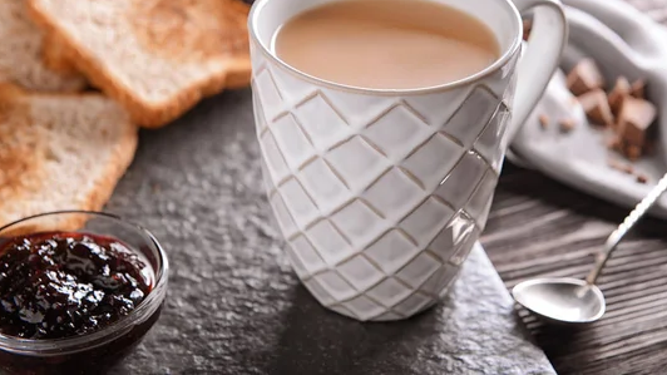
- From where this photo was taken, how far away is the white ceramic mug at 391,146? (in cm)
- 40.4 cm
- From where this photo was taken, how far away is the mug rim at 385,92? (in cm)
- 39.4 cm
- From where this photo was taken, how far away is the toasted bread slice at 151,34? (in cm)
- 58.0 cm
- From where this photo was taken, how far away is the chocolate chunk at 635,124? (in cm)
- 52.7 cm
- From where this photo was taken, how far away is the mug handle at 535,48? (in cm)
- 45.3 cm
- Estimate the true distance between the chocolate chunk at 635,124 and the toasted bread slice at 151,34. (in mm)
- 211 mm
